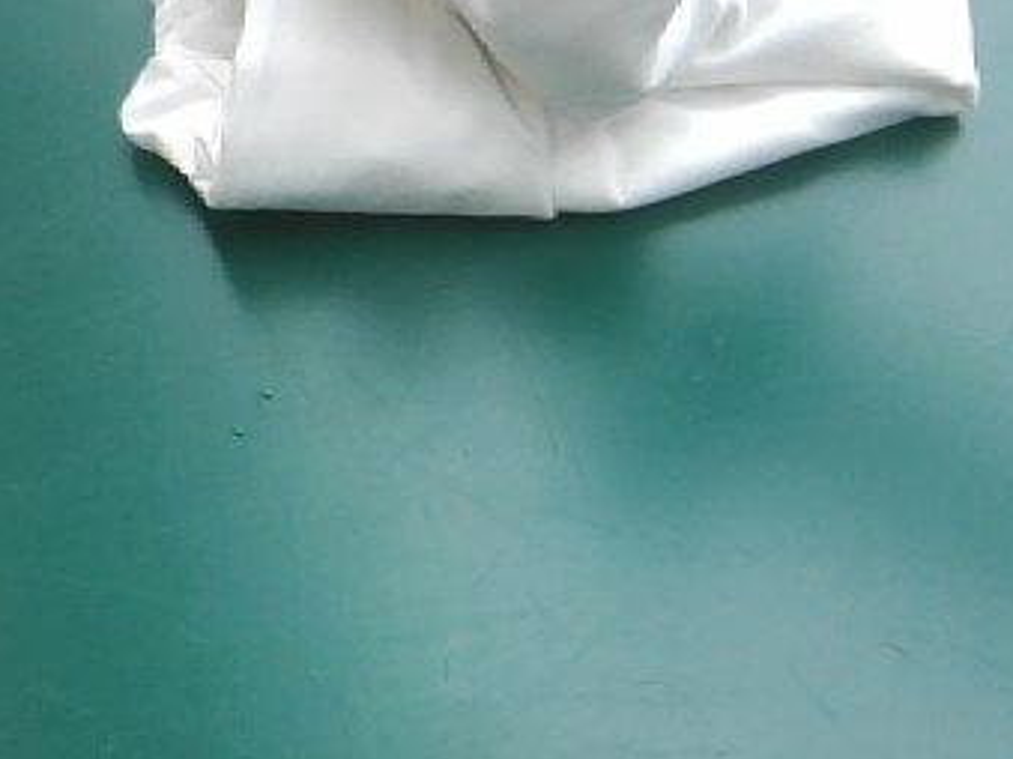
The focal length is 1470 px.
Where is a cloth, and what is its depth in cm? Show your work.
Location: (401, 31)
Edge pixels: (156, 34), (969, 34)
Size in the image = 969 - 156 = 813 px
True size ≈ 23.4 cm
Distance = focal length * true size / size in the image = 1470 * 23.4 / 813 = 42.3 cm
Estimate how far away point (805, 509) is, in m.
0.378
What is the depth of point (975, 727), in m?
0.354
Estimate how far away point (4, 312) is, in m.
0.418
